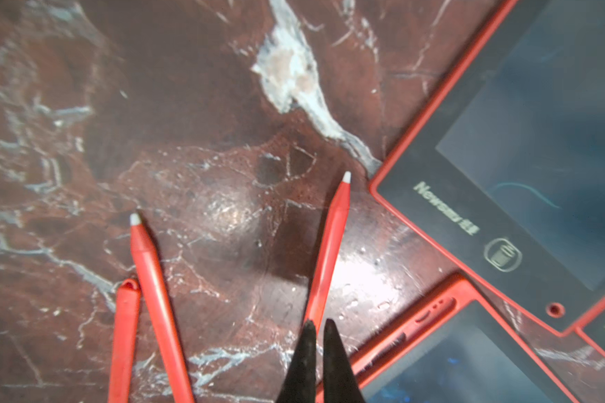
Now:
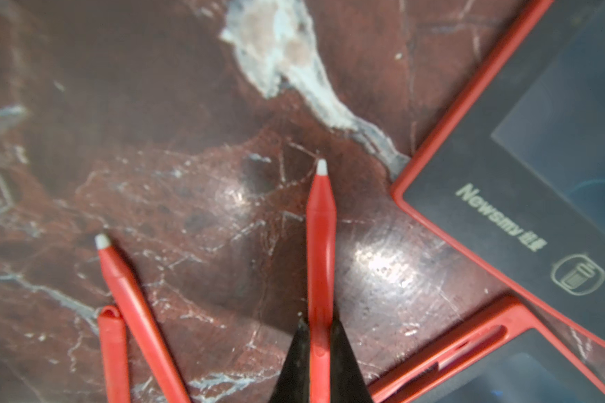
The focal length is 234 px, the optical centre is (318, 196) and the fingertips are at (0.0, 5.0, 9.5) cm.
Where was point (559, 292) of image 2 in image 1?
[491, 269]
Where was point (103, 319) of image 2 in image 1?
[123, 291]
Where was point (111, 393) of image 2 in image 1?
[116, 369]
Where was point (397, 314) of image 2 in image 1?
[372, 290]
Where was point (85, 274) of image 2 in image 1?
[112, 250]
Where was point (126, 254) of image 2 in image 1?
[152, 232]
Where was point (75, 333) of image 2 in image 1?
[90, 307]
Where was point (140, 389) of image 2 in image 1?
[141, 366]
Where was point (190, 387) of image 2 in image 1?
[189, 364]
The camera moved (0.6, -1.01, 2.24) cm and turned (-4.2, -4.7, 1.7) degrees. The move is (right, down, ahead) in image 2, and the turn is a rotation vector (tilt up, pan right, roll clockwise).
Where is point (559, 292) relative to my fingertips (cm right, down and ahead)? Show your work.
Match in image 1: (491, 269)
Lens distortion: small
Corrected for the turn = (491, 269) rotated by (4.2, 4.7, -1.7) degrees = (521, 249)
Parallax in y = 249 - 292 = -43 px
Pixels from centre = 249 - 196 = 53 px
Depth = (focal length · move down - pixels from centre · move ahead) / parallax = (234 · (-1.01) - 53 · 2.24) / (-43) = (-236.34 - 118.72) / (-43) = -355.06 / (-43) = 8.3 cm
Right of the camera ≈ 8.5 cm
Down from the camera ≈ 3.2 cm
Offset = (right, down, depth) - fingertips = (8.5, 3.2, 8.3) - (0.0, 5.0, 9.5) = (8.5, -1.8, -1.2) cm
If I closed now, would that point be between the fingertips? no
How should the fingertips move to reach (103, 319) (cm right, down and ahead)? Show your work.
Match in image 1: (123, 291)
Lens distortion: small
Corrected for the turn = (123, 291) rotated by (4.2, 4.7, -1.7) degrees = (160, 272)
Parallax in x = 160 - 103 = 57 px
Pixels from centre = 160 - 318 = -158 px
Depth = (focal length · move right - pixels from centre · move ahead) / parallax = (234 · 0.6 - (-158) · 2.24) / 57 = (140.4 - (-353.92)) / 57 = 494.32 / 57 = 8.7 cm
Right of the camera ≈ -8.0 cm
Down from the camera ≈ 4.3 cm
Offset = (right, down, depth) - fingertips = (-8.0, 4.3, 8.7) - (0.0, 5.0, 9.5) = (-8.0, -0.7, -0.8) cm
If I closed now, would that point be between the fingertips? no
